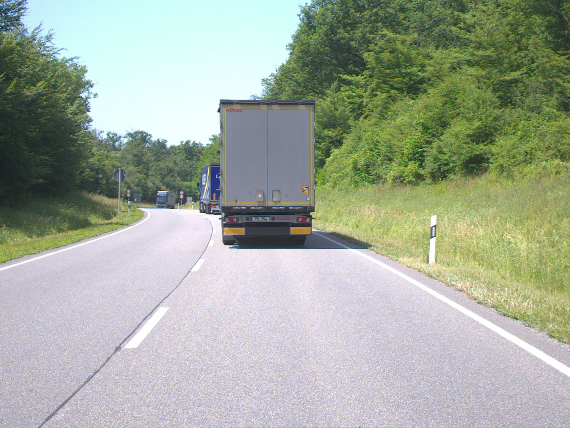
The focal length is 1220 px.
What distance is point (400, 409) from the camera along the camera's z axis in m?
8.57

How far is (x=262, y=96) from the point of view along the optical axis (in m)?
31.9

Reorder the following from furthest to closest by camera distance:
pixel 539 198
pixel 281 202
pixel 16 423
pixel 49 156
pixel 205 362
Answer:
pixel 49 156, pixel 539 198, pixel 281 202, pixel 205 362, pixel 16 423

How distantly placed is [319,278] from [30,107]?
115ft

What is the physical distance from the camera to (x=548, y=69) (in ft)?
212

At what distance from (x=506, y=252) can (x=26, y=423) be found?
19714 mm

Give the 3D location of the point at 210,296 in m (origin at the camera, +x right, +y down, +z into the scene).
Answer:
(-1.08, 1.18, 17.67)

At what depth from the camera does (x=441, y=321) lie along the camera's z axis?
14472mm

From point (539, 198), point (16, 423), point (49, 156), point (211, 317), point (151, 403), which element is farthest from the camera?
point (49, 156)

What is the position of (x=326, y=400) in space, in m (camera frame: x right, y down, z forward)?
(0.30, 1.35, 8.92)

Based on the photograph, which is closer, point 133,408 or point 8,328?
point 133,408

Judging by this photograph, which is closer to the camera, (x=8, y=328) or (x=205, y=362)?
(x=205, y=362)

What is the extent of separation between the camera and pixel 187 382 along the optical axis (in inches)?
386

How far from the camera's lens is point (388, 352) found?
458 inches

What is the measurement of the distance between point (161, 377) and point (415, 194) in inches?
2081

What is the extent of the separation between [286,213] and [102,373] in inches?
993

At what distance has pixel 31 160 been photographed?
214 ft

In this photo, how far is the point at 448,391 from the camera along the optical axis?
937cm

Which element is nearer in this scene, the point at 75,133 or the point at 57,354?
the point at 57,354

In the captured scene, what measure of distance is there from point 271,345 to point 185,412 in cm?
373

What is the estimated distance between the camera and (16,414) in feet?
27.5

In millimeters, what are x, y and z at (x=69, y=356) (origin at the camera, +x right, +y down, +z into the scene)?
(-1994, 1308, 11317)

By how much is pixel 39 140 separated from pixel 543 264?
142ft
